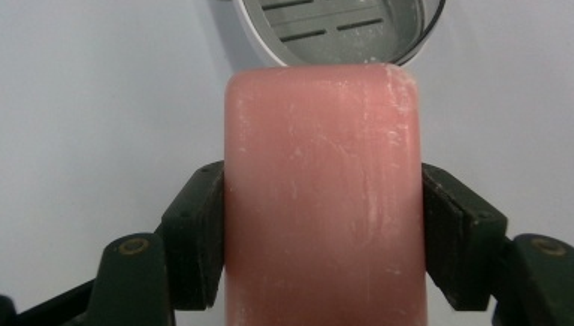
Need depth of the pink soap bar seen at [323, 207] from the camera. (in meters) Roughly 0.081 m from the viewpoint.
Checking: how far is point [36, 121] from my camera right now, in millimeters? 185 mm from the camera.
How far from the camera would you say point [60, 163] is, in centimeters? Close to 18.1 cm.
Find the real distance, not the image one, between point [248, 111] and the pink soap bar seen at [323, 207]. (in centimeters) My estimate is 3.1 cm.
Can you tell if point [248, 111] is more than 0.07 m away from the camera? Yes
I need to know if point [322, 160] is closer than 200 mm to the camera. Yes
